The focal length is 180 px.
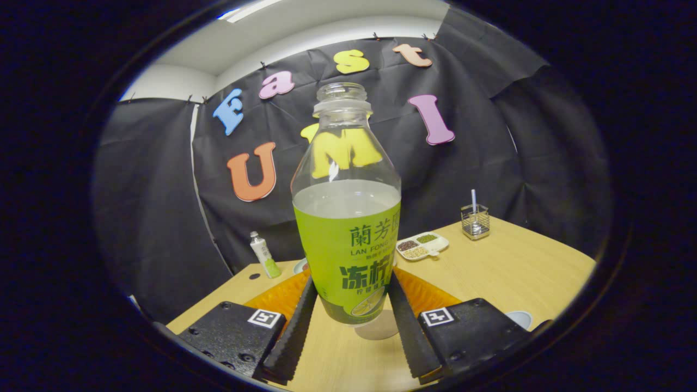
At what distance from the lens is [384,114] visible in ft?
2.269

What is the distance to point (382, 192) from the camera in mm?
82

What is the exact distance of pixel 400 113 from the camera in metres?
0.683

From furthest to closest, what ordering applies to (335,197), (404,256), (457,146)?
1. (457,146)
2. (404,256)
3. (335,197)

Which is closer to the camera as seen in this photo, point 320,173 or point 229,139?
point 320,173

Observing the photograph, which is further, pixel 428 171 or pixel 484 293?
pixel 428 171

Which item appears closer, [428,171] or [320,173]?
[320,173]

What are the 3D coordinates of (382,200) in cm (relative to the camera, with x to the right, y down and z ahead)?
(1.4, 0.0, 8.2)

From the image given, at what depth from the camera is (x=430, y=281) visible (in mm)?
342

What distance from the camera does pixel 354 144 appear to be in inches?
3.31

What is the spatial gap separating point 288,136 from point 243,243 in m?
0.685

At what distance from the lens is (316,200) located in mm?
79

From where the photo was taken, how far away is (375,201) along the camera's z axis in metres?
0.080

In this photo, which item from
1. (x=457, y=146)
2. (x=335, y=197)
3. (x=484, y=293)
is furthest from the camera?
(x=457, y=146)

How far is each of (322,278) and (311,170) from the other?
0.072 m

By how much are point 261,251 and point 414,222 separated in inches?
24.89

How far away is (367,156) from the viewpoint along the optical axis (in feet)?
0.277

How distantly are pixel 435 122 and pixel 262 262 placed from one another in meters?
0.982

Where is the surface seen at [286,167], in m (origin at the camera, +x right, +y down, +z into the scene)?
(-0.308, -0.173, 0.757)

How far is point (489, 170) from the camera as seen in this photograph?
659 mm

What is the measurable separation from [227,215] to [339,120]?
961 millimetres

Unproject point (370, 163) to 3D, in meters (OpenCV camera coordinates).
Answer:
(0.008, -0.020, 0.084)

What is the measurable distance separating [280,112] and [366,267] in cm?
93.7
